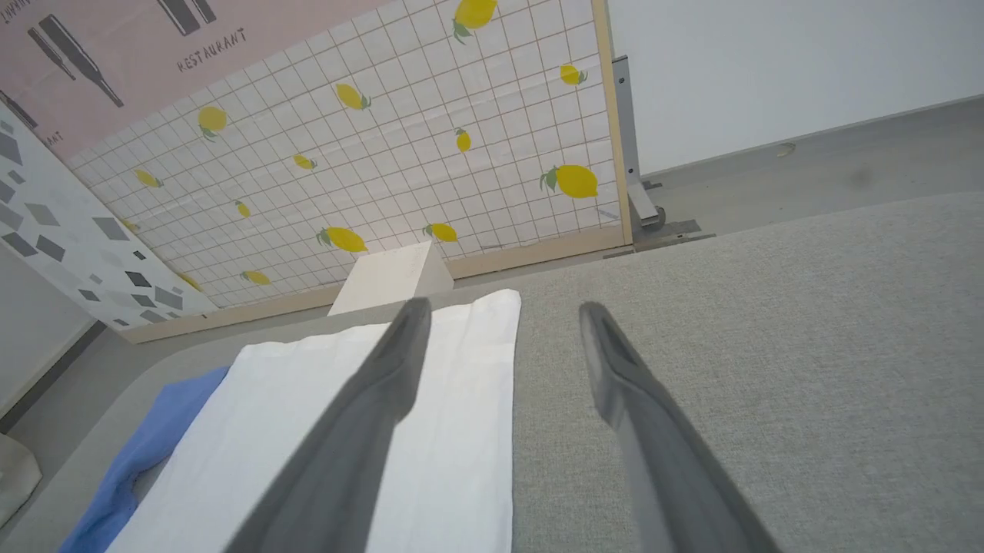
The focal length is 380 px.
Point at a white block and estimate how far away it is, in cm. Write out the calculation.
Location: (394, 275)
Edges: (342, 287), (444, 264)
Apparent size = sqrt((444 - 342)^2 + (287 - 264)^2) = 105 px
True size ≈ 25.7 cm
Depth = focal length * true size / apparent size = 380 * 25.7 / 105 = 93.0 cm
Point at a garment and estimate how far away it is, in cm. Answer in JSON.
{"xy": [179, 402], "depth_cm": 42.5}
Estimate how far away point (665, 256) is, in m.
0.354
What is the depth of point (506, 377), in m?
0.296
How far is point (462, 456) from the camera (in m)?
0.257
